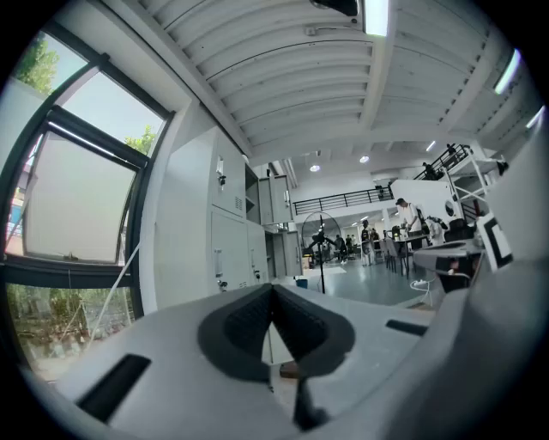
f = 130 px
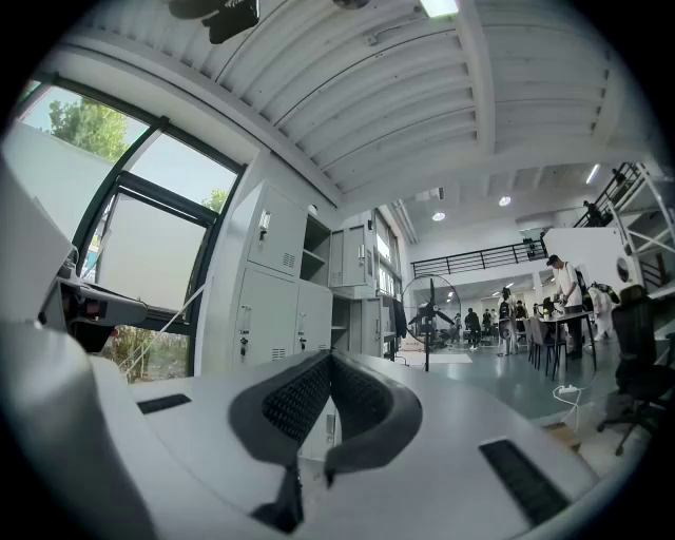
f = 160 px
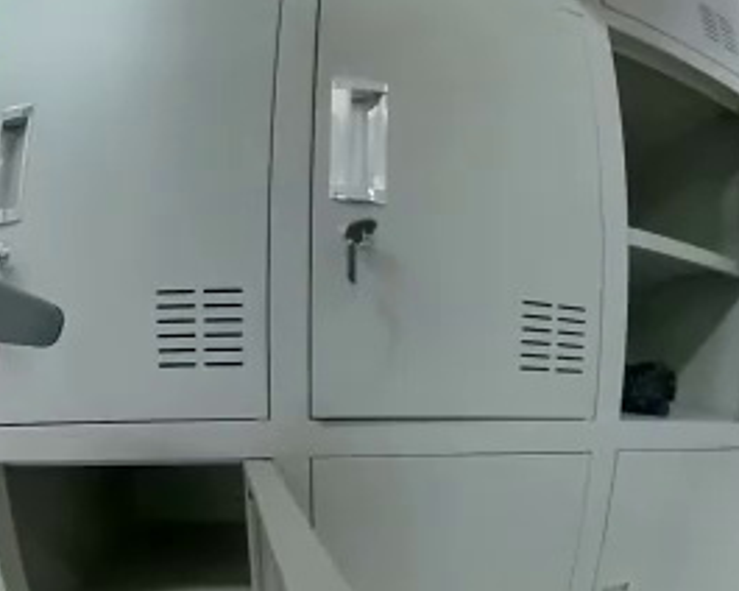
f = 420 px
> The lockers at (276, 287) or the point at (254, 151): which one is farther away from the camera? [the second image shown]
the point at (254, 151)
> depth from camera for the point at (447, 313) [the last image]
approx. 33.8 centimeters
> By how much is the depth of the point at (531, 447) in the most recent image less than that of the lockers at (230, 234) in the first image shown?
24.9 centimeters
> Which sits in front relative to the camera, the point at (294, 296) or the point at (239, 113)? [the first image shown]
the point at (294, 296)
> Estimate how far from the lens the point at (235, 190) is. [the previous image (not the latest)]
approx. 120.6 centimeters
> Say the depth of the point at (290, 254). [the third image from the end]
approx. 116.2 centimeters
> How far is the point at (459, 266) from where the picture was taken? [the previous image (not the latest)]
approx. 506.5 centimeters
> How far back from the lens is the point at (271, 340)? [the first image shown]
approx. 55.7 centimeters
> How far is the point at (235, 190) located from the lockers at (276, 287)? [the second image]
approx. 114.9 centimeters
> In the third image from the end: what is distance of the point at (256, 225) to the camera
approx. 88.1 centimeters
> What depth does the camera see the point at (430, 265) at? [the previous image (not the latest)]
approx. 574.3 centimeters
